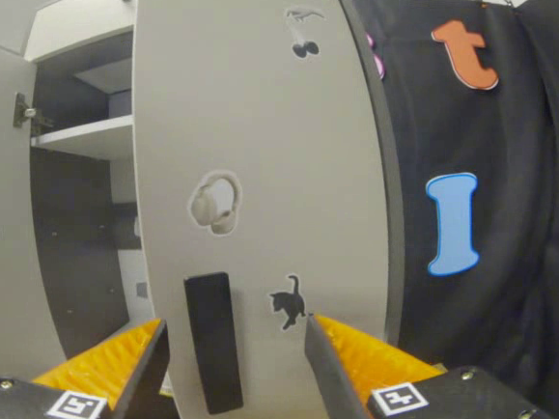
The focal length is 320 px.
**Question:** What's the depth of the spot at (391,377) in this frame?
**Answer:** Somewhere near 9.7 centimeters.

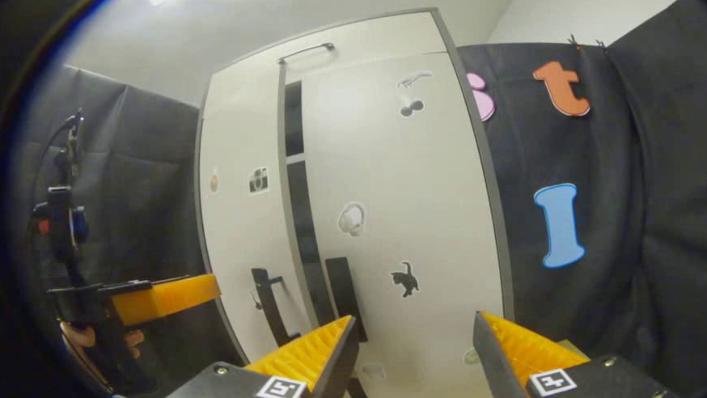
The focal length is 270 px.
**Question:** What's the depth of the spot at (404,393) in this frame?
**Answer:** Somewhere near 33.1 centimeters.

